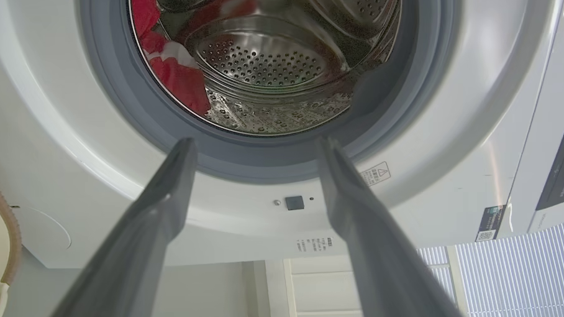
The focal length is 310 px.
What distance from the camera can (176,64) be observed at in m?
0.541

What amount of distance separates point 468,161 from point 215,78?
21.70 inches

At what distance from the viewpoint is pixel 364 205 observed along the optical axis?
3.20 inches

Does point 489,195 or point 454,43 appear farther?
point 489,195

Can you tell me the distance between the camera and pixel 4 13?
0.851 feet

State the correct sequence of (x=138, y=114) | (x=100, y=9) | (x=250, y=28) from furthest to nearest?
(x=250, y=28) → (x=138, y=114) → (x=100, y=9)

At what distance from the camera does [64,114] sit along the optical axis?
1.097 ft

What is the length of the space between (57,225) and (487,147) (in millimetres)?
568

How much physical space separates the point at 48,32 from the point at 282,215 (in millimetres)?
343

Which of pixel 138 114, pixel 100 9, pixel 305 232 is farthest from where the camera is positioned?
pixel 305 232

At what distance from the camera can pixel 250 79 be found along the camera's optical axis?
2.407 feet

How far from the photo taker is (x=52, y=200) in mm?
403

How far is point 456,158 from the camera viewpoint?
34.3cm

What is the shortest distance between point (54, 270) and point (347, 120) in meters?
0.611

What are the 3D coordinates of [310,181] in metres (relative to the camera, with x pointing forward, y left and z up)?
(0.393, -0.035, -0.028)

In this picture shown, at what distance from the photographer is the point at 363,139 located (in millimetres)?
348

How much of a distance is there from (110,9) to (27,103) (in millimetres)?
144

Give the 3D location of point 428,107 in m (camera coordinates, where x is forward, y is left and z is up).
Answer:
(0.321, -0.150, 0.053)

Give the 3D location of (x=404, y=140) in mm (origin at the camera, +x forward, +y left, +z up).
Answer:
(349, -135, 20)

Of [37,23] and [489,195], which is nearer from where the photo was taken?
[37,23]

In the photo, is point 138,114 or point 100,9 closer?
point 100,9

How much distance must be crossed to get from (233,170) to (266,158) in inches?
1.76

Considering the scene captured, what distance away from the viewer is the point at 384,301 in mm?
65
